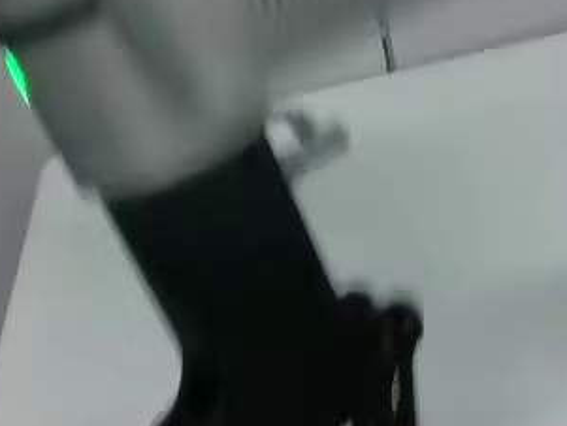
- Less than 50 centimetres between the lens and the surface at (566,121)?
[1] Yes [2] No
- 2
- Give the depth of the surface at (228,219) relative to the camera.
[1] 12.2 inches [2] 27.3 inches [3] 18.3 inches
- 1
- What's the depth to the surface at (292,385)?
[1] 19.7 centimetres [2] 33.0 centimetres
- 2
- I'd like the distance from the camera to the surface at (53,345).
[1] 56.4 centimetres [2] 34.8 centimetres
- 1
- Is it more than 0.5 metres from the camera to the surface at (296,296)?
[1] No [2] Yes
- 1
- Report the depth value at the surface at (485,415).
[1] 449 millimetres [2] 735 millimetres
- 1
